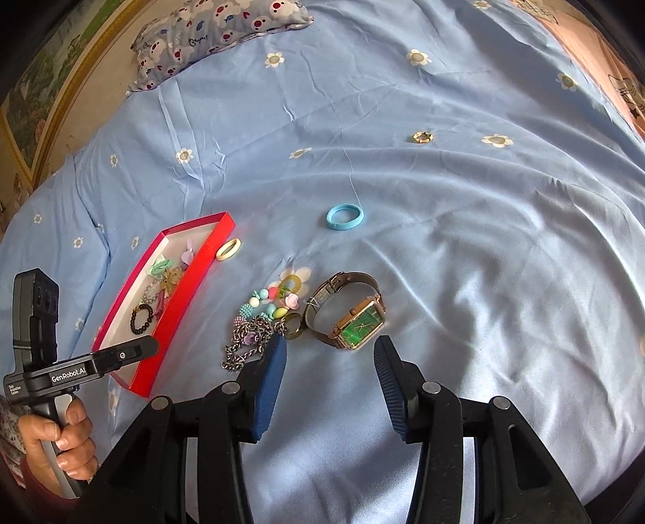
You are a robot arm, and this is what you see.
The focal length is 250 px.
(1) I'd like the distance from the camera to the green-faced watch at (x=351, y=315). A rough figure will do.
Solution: ~6 inches.
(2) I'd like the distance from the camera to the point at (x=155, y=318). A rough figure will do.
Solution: ~11 inches.
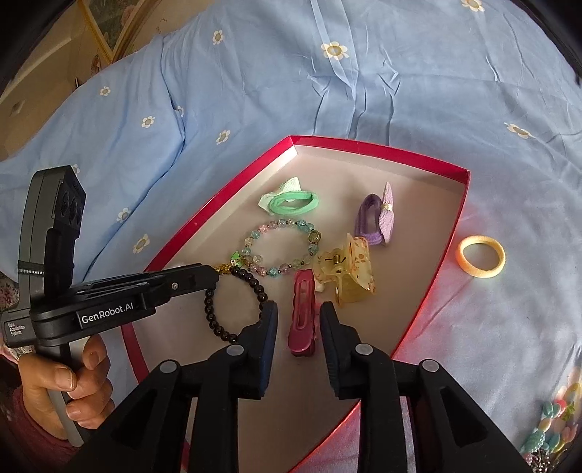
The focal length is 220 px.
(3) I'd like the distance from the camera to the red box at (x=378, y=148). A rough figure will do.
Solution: ~7 inches.
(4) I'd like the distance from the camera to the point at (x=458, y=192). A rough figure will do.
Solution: ~6 inches.
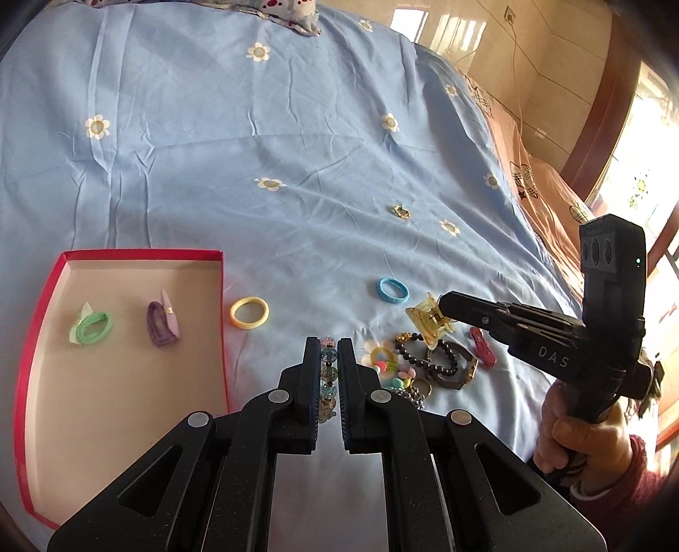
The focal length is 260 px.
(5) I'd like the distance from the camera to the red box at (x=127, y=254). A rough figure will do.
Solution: ~9 inches.
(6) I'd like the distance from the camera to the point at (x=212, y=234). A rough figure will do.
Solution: ~12 inches.
